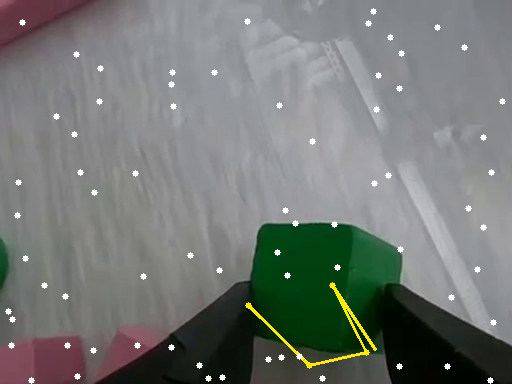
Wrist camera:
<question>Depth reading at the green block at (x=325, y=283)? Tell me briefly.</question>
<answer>9.4 cm, roughly.</answer>
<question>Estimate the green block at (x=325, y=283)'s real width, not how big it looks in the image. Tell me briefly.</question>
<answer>Around 3.3 cm across.</answer>
